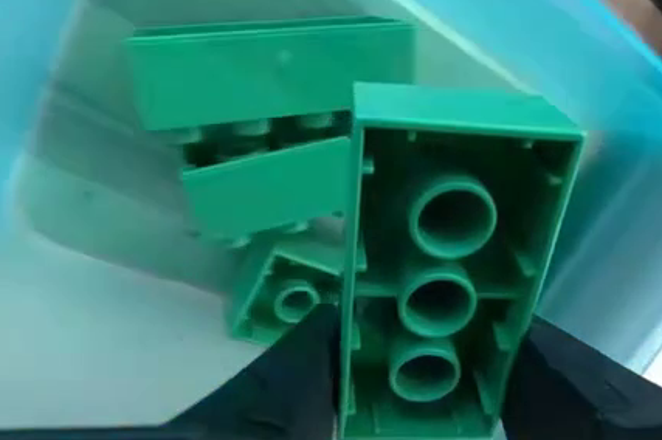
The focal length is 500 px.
The physical length of the green block at (x=227, y=72) comes to roughly 67 millimeters.
The green block at (x=227, y=72) appears at a camera distance of 118 millimeters.
The breadth of the green block at (x=227, y=72) is about 22 millimeters.
